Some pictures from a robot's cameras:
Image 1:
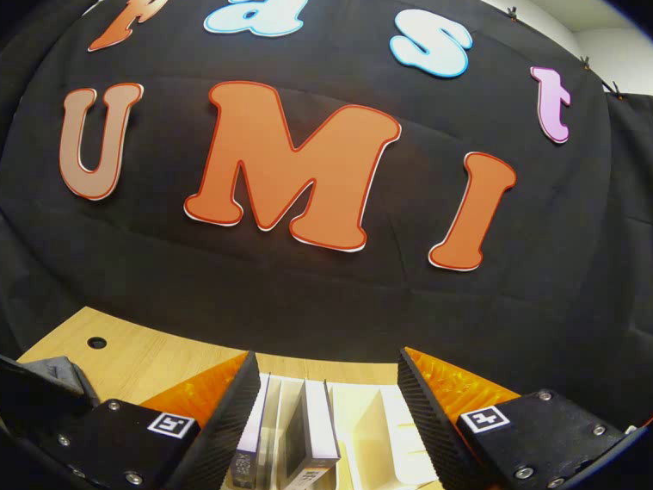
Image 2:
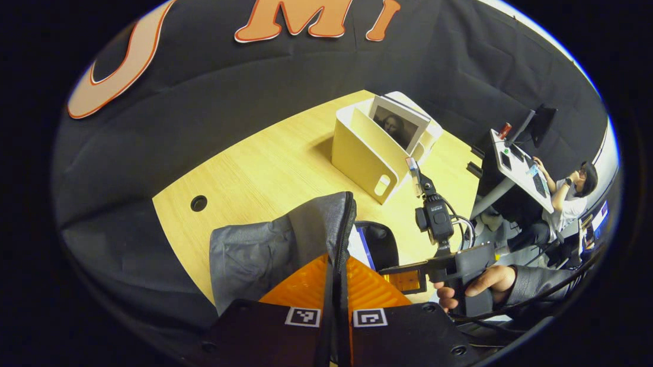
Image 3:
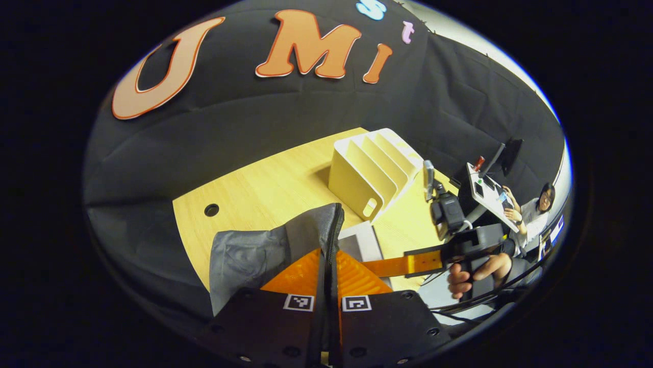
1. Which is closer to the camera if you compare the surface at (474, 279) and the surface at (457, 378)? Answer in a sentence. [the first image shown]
When the surface at (474, 279) and the surface at (457, 378) are compared by distance to the camera, the closer is the surface at (457, 378).
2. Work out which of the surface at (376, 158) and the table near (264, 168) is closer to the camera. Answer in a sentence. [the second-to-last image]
Comparing how far the surface at (376, 158) and the table near (264, 168) are from the camera, the nearer is the surface at (376, 158).
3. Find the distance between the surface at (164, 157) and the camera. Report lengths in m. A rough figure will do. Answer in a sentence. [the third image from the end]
The range from the camera to the surface at (164, 157) is 0.46 m.
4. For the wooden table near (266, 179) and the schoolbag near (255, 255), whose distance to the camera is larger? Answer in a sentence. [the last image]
Between the schoolbag near (255, 255) and the wooden table near (266, 179), the one that lies farther from the camera is the wooden table.
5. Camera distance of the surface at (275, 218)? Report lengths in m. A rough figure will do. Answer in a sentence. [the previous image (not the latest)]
Looking through the camera, the surface at (275, 218) is about 0.46 m away.
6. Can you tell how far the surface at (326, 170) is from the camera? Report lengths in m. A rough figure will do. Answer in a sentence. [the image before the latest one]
The surface at (326, 170) has a depth from the camera of 0.58 m.
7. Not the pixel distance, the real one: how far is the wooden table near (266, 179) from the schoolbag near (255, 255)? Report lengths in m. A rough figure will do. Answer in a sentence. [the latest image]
The vector from the wooden table near (266, 179) to the schoolbag near (255, 255) has a length of 0.33 m.
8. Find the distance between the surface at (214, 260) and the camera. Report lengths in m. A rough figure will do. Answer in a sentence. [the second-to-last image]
Judging by eye, the surface at (214, 260) is 0.34 m from the camera.
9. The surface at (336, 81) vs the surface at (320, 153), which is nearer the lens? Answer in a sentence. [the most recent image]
The surface at (336, 81) and the surface at (320, 153) differ in depth, and the closer of them is the surface at (336, 81).
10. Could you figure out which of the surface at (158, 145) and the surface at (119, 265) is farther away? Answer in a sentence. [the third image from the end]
Measured from the camera, the farther of the surface at (158, 145) and the surface at (119, 265) is the surface at (119, 265).
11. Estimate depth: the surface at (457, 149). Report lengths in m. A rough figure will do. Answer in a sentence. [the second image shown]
The surface at (457, 149) lies at roughly 0.70 m from the camera.
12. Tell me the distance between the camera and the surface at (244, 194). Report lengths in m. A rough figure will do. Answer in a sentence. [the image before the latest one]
Seen from the camera, the surface at (244, 194) lies at a depth of 0.50 m.
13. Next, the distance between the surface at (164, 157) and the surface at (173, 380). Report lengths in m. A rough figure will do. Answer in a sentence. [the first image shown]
The surface at (173, 380) lies at a distance from the surface at (164, 157) of about 0.54 m.
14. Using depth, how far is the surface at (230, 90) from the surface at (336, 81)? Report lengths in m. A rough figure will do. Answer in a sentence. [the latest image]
The real-world distance between the surface at (230, 90) and the surface at (336, 81) is approximately 0.41 m.
